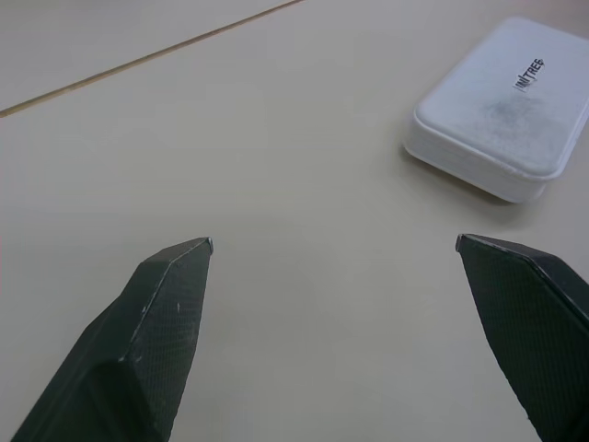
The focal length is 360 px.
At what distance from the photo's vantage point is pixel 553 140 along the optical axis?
18.6cm

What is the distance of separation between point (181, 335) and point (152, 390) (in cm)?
1.4

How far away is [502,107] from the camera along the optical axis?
200 mm

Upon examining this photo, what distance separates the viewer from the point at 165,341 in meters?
0.066

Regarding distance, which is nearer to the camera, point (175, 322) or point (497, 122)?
point (175, 322)

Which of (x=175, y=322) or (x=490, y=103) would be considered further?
(x=490, y=103)

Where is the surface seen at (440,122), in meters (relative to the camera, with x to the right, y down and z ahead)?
(0.078, -0.054, 0.194)

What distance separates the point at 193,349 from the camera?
8.2 cm

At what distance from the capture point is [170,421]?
2.66 inches

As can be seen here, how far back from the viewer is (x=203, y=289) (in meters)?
0.093

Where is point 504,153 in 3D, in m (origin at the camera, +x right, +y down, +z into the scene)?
(0.106, -0.035, 0.182)

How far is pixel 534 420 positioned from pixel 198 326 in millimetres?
73

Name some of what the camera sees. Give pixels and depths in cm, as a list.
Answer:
- white box (502, 109): 19.9 cm

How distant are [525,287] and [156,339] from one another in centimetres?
7.1

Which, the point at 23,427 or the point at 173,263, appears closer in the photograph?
the point at 23,427

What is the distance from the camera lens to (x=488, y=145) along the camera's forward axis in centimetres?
18.5

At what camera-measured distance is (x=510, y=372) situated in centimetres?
7.6

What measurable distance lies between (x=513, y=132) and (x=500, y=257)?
5.53 inches
